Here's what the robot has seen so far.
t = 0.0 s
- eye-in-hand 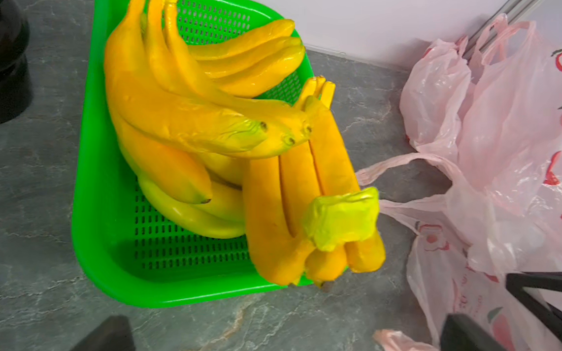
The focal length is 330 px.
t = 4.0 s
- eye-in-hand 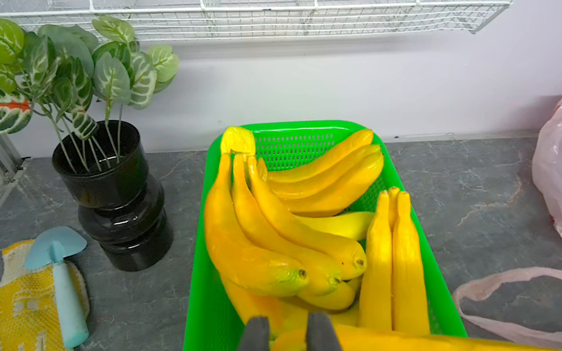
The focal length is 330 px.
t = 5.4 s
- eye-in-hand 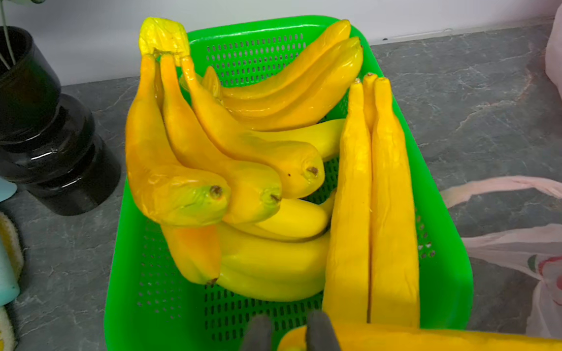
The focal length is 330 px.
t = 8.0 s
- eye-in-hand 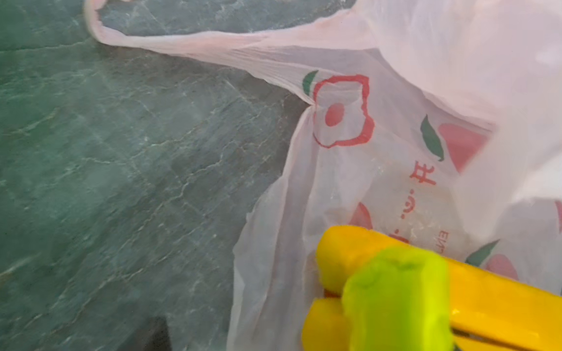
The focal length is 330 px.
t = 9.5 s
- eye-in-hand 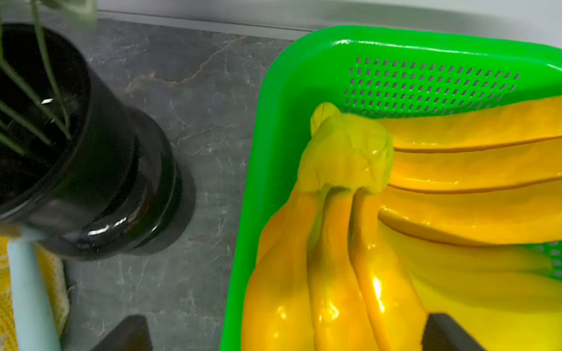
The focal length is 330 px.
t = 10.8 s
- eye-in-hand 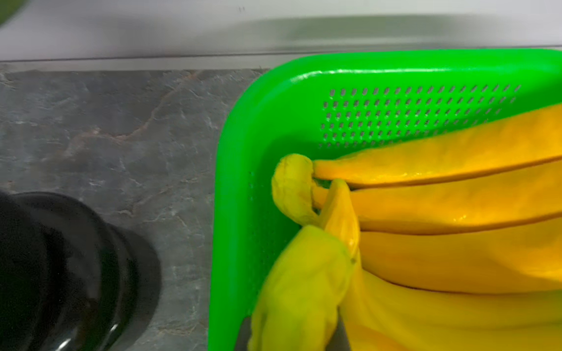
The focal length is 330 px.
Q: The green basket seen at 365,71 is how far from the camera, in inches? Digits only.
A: 8.2
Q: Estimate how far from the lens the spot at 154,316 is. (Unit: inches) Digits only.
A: 10.4
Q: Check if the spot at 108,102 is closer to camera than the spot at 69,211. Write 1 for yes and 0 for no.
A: 0
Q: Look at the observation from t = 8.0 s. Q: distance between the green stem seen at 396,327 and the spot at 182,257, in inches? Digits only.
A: 5.0
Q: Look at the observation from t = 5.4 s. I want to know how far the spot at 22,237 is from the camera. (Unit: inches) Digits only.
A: 15.3
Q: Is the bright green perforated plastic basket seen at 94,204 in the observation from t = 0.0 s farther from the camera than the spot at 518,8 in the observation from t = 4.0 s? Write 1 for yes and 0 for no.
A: 0
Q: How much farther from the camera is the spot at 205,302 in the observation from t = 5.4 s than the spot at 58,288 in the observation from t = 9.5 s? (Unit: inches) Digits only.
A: 1.9
